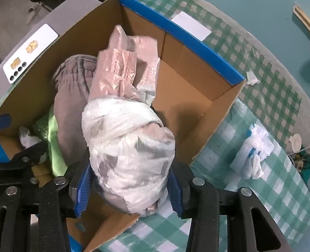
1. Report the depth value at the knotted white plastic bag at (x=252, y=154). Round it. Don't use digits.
twenty-five centimetres
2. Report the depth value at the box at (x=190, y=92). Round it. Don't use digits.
twenty-nine centimetres
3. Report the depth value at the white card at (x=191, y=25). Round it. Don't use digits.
seventy centimetres
